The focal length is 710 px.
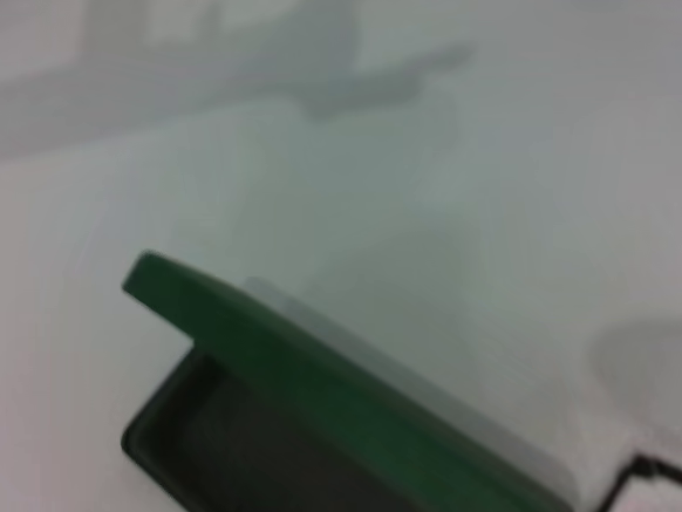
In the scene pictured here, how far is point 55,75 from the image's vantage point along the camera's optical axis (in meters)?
0.436

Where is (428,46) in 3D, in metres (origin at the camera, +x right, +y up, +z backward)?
(0.046, 0.110, -0.373)

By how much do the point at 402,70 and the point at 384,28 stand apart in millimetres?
34

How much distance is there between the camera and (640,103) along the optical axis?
324mm

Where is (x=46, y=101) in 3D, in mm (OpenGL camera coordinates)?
(-175, 92, -426)

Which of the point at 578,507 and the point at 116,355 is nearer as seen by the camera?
the point at 578,507

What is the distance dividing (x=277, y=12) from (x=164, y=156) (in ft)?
0.365

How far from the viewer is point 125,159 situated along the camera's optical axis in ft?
1.263

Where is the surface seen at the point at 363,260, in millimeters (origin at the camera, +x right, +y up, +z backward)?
(10, -2, -318)

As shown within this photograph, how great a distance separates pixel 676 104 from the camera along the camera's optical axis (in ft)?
1.045

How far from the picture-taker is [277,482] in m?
0.276

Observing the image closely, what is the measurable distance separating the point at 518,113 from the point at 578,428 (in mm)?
151

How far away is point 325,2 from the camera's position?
40.9 cm

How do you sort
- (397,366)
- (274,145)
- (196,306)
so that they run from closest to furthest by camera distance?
(196,306), (397,366), (274,145)

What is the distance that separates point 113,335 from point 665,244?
9.57 inches

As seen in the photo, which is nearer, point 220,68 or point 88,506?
point 88,506

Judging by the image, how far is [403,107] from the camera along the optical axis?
35.7cm

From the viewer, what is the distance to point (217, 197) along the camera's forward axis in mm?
357

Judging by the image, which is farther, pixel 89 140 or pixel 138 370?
pixel 89 140

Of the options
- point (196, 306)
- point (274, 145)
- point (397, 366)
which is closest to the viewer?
point (196, 306)

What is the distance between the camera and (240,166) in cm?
36.3

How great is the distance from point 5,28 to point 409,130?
11.74 inches

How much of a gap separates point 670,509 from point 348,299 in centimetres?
14.4
